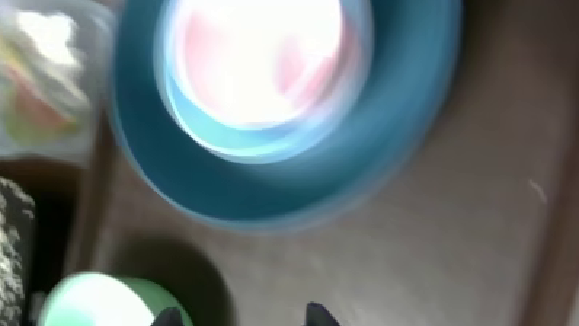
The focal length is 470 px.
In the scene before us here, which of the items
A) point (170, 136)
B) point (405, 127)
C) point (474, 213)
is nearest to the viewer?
point (405, 127)

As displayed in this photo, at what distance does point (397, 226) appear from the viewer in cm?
25.7

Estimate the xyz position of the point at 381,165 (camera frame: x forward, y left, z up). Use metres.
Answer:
(0.215, -0.040, -0.001)

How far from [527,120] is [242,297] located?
0.603 ft

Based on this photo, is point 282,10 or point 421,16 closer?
point 282,10

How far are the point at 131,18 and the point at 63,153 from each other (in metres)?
0.118

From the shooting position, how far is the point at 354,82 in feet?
0.736

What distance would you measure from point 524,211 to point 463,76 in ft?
0.235

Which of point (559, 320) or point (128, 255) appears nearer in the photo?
point (559, 320)

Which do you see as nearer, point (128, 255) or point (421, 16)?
point (421, 16)

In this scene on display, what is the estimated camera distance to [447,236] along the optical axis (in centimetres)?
24.6

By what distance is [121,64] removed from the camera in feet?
0.950

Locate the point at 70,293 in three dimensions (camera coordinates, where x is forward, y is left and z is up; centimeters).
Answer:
(29.6, 14.5, -8.6)

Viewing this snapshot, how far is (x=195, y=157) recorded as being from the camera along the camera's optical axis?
0.956 feet

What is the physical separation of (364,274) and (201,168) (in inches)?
4.45

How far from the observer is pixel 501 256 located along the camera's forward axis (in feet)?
0.773

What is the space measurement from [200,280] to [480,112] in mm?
193

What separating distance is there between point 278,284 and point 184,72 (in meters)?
0.140

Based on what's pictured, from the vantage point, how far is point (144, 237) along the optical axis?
32.7cm

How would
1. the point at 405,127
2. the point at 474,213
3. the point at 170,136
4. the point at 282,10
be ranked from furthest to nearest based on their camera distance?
the point at 170,136 → the point at 474,213 → the point at 405,127 → the point at 282,10

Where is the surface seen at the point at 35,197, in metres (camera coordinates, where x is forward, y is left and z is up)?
(0.379, 0.216, -0.029)

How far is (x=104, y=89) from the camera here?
1.118ft

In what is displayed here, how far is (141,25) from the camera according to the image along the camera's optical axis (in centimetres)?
29.6
